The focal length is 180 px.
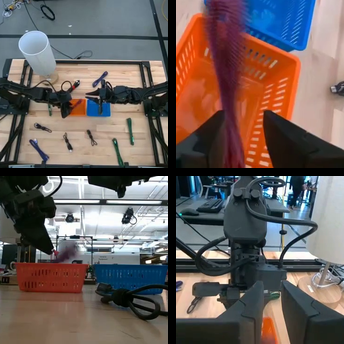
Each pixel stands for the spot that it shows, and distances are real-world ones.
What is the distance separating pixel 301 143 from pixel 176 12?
0.712 feet

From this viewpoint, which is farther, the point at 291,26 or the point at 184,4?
the point at 291,26

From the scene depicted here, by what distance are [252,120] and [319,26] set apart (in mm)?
196

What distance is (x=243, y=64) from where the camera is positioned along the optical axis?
20.1 centimetres

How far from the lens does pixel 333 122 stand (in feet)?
0.83

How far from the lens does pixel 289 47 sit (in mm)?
197

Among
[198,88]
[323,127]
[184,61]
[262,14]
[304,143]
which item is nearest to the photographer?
[304,143]

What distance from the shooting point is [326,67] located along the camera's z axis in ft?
0.92

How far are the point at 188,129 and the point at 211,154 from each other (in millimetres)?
121

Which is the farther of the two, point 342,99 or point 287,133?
point 342,99

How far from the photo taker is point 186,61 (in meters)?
0.16

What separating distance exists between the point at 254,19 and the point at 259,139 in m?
0.16

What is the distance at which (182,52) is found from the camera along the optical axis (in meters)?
0.15

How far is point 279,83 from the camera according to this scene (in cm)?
19.2

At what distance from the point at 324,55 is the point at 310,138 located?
23.5 centimetres

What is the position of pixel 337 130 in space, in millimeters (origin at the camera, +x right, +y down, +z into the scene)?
(99, 61, 251)

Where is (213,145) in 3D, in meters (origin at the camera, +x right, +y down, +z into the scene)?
(-0.018, 0.024, 0.066)

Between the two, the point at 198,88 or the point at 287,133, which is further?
the point at 198,88

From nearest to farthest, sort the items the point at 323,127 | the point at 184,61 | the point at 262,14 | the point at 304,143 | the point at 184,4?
the point at 304,143
the point at 184,61
the point at 184,4
the point at 323,127
the point at 262,14

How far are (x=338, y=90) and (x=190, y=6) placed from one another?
225 mm

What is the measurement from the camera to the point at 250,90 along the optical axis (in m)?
0.21

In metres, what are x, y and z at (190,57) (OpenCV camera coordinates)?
(-0.071, -0.027, 0.175)

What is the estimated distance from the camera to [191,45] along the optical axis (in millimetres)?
165
